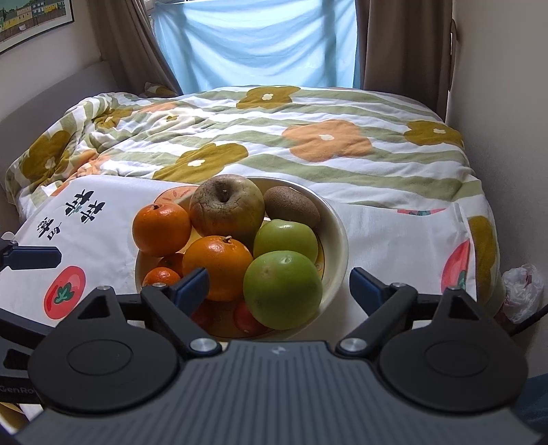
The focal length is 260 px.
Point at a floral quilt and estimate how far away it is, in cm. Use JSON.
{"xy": [352, 145], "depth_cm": 73.8}
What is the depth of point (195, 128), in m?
0.978
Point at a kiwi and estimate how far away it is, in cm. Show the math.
Position in the image: (284, 203)
Edge pixels: (263, 199), (318, 211)
Apparent size = sqrt((318 - 263)^2 + (211 - 199)^2) = 56 px
Physical size ≈ 5.4 cm
Depth = focal length * physical size / apparent size = 260 * 5.4 / 56 = 25.1 cm
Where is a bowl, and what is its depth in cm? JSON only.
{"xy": [332, 262], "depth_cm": 21.8}
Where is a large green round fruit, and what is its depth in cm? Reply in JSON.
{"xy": [282, 283], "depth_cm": 15.0}
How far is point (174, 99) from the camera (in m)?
1.287
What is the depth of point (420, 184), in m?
0.568
